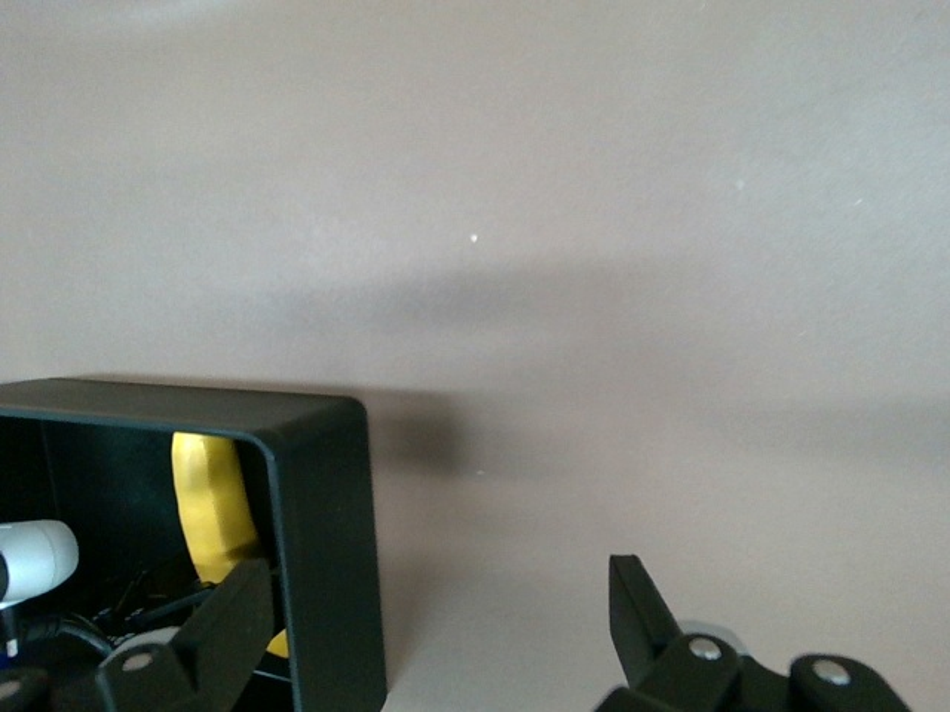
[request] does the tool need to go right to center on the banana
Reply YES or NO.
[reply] NO
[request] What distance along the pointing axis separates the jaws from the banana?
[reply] 20.3 cm
